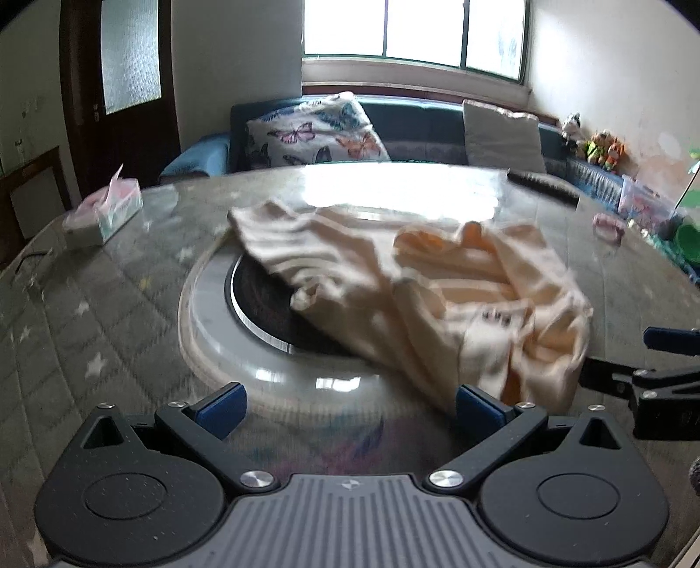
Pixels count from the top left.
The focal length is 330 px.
Find the distance between point (413,74) and the camera. Tell me briefly.
Answer: About 2.05 m.
What's the camera's distance to point (200,69)? Tell me briefly.
Answer: Roughly 1.38 m.
how far is it point (327,323) to point (413,74)
Tell me briefly.
Answer: roughly 2.64 m
